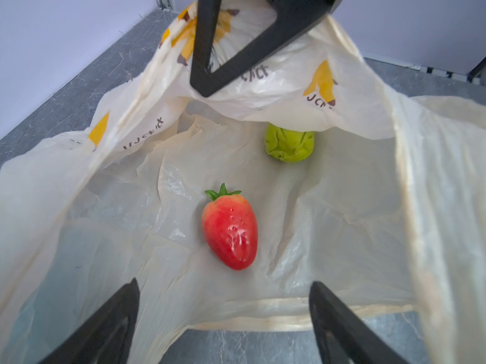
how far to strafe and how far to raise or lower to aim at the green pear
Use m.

Translate 0.091 m right and 0.008 m up.

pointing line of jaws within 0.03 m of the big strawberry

no

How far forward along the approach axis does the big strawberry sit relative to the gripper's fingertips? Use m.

0.108 m more.

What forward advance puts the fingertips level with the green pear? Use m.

Estimated 0.182 m.

